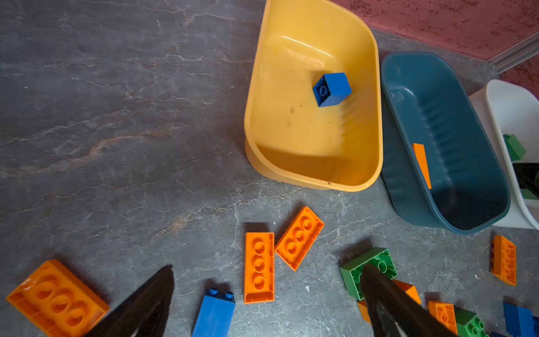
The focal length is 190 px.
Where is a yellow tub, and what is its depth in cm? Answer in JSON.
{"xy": [313, 146], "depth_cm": 27.1}
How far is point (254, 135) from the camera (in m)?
0.250
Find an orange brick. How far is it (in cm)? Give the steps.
Position in the image: (259, 282)
Edge pixels: (244, 268), (274, 268)
Span in the image = 274 - 244 = 30 px
Real span ≈ 3.2 cm
Distance = focal length × real span / span in the image = 190 × 3.2 / 30 = 20.3 cm
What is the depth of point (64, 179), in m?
0.186
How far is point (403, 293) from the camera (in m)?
0.072
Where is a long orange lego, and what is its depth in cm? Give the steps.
Position in the image: (296, 241)
Edge pixels: (284, 260), (314, 213)
Span in the image = √((314 - 284)² + (260 - 213)²) = 56 px
Real span ≈ 6.4 cm
Distance = focal length × real span / span in the image = 190 × 6.4 / 56 = 21.7 cm
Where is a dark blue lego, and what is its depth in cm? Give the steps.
Position in the image: (216, 312)
Edge pixels: (199, 311), (231, 320)
Span in the image = √((231 - 199)² + (320 - 311)²) = 33 px
Real span ≈ 3.2 cm
Distance = focal length × real span / span in the image = 190 × 3.2 / 33 = 18.4 cm
